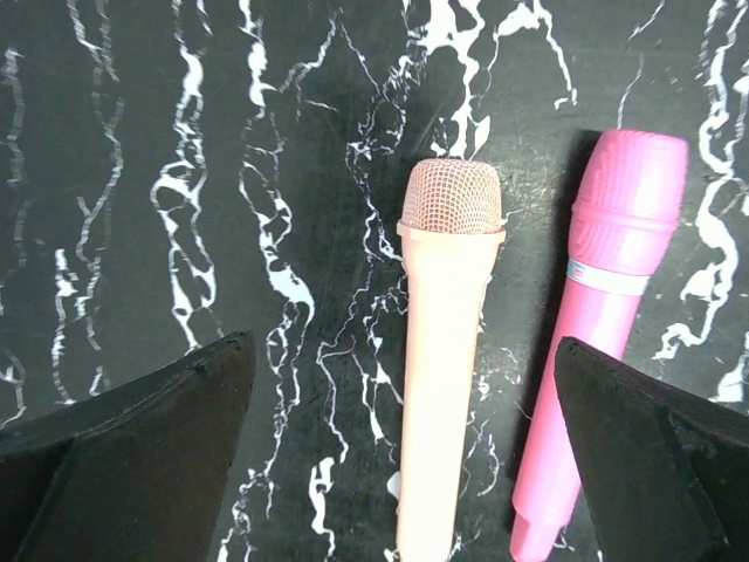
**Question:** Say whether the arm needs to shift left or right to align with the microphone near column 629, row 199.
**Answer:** Right!

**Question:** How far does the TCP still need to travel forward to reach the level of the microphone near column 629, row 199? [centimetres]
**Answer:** It's 8.3 centimetres.

